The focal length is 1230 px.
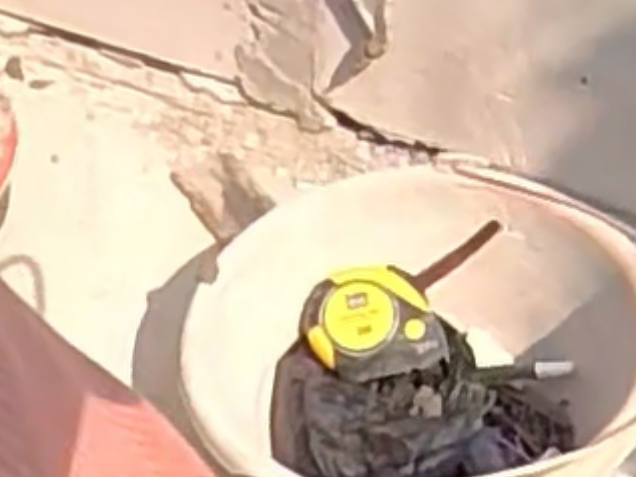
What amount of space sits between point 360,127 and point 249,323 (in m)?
0.272

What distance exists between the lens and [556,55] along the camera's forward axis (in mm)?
789

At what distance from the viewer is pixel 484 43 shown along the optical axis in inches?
32.18

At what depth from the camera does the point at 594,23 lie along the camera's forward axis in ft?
2.485

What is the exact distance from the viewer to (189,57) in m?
0.959

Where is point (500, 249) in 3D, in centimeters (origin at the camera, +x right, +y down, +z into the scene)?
(10.6, 0.6, 70.1)

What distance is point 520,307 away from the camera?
0.709 m

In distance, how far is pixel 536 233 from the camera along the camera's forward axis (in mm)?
687

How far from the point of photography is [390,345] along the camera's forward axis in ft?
2.226

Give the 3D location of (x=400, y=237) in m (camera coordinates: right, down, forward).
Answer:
(0.049, 0.000, 0.717)

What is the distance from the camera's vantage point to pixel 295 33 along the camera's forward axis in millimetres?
891

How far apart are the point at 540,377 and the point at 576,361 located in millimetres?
25

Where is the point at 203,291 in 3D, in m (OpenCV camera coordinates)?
(-0.058, 0.028, 0.652)

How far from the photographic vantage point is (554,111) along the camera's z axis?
2.669 feet
